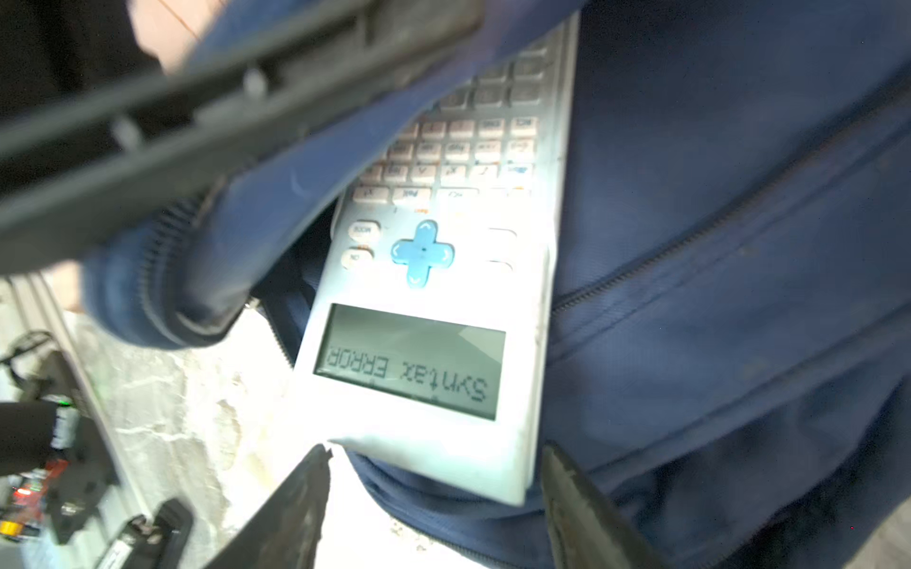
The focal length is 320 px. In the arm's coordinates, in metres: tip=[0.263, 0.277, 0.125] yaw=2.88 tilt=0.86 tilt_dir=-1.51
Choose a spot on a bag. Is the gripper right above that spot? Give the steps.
Bag: at (726, 406)
Where the gripper would land: (430, 459)
Error right in the image ~ 0.081 m
Error up in the image ~ 0.014 m
Image right, in the arm's axes = (cos(yaw), sin(yaw)) = (cos(2.88), sin(2.88)) = (-0.966, 0.259)
Image up, in the arm's axes = (-sin(yaw), cos(yaw)) = (-0.259, -0.966)
Move = error right * image right + error up * image up = 0.081 * (-0.966, 0.259) + 0.014 * (-0.259, -0.966) = (-0.082, 0.007) m
Goal = tip + move = (0.263, 0.277) + (-0.082, 0.007) = (0.181, 0.284) m
Distance to move = sqrt((-0.082)**2 + 0.007**2) = 0.082 m
Lined up (within 0.02 m)? 0.082 >= 0.02, so no
